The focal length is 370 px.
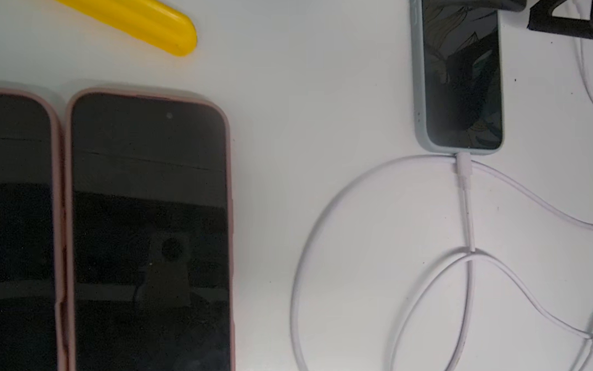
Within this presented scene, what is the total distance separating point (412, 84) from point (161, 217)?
0.186m

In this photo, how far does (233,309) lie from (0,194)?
0.368ft

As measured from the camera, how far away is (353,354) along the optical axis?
0.724 feet

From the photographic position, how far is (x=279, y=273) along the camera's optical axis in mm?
214

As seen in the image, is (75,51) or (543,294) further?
(543,294)

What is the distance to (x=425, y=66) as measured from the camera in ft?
0.852

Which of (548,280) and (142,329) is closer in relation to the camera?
(142,329)

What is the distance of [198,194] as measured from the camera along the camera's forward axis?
0.197 meters

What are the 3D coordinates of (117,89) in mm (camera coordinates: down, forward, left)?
(-44, 203, 89)

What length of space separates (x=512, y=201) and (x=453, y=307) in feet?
0.317

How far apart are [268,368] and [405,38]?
22.4 centimetres

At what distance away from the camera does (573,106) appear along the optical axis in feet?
1.060

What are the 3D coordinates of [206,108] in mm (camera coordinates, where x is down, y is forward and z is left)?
(-36, 205, 46)

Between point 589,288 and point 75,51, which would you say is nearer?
point 75,51

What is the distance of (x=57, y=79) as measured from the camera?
19.4 centimetres

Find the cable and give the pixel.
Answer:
(462, 170)

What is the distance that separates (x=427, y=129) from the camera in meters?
0.253

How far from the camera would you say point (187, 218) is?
0.193 m
